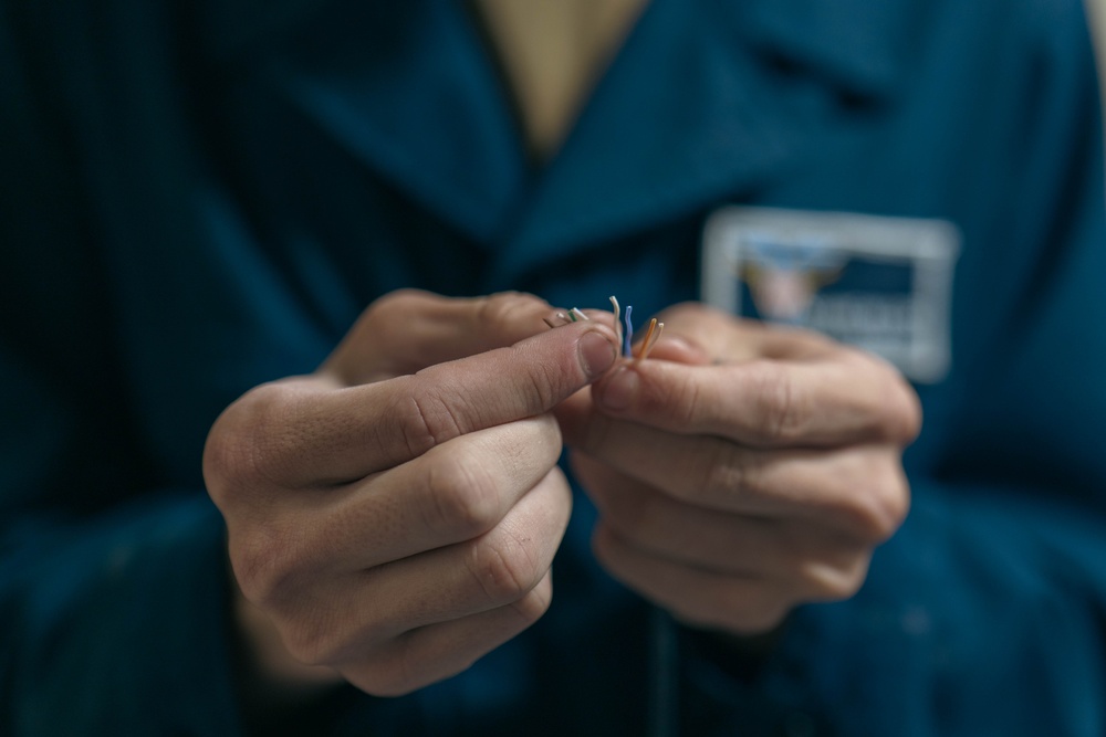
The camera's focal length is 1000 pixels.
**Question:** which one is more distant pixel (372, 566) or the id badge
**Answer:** id badge

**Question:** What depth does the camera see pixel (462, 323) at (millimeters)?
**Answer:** 241

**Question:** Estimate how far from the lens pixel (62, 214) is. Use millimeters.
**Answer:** 332

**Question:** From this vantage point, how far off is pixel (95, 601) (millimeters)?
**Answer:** 292

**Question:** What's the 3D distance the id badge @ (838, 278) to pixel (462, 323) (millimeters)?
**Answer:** 162

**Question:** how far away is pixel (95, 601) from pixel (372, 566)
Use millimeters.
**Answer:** 120

